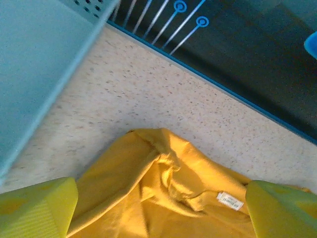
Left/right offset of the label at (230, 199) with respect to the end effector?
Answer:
0.114 m right
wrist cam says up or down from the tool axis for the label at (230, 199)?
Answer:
Down
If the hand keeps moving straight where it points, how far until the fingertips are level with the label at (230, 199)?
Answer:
Roughly 0.153 m
